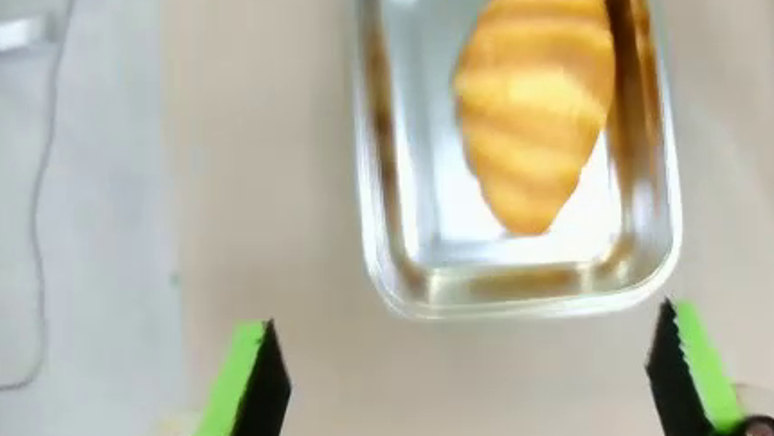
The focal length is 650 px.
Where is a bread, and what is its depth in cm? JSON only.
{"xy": [537, 78], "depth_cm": 26.3}
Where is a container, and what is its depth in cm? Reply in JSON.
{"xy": [369, 54], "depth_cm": 27.4}
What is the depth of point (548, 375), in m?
0.308
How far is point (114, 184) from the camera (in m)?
1.202
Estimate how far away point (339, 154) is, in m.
0.313
